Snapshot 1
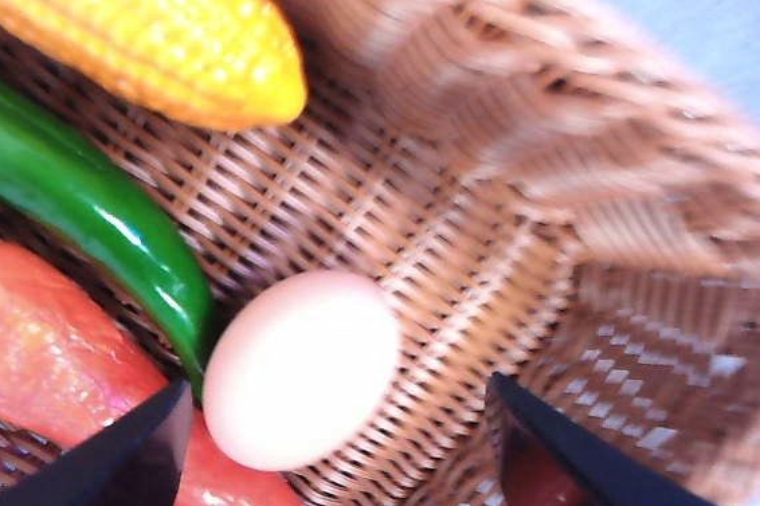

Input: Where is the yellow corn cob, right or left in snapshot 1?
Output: left
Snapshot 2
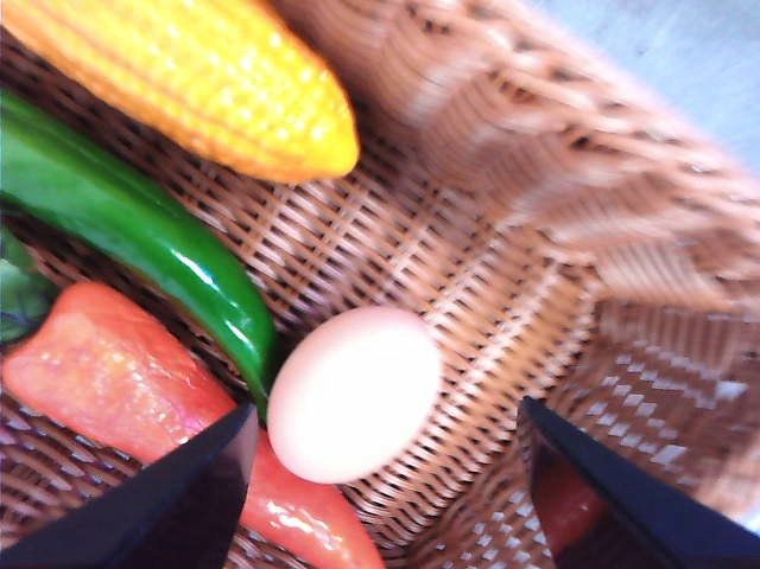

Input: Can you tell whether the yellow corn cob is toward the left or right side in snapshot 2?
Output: left
